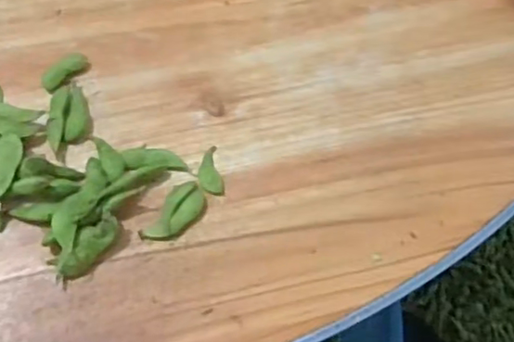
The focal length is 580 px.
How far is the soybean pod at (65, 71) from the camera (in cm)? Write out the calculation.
Endpoints: (41, 85), (86, 57)
True size: about 3.4 cm
Apparent size = sqrt((86 - 41)^2 + (85 - 57)^2) = 53 px
Depth = focal length * true size / apparent size = 580 * 3.4 / 53 = 37.2 cm
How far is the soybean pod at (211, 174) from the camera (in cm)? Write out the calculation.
Endpoints: (210, 146), (221, 196)
True size: about 3.0 cm
Apparent size = sqrt((221 - 210)^2 + (196 - 146)^2) = 51 px
Depth = focal length * true size / apparent size = 580 * 3.0 / 51 = 34.1 cm
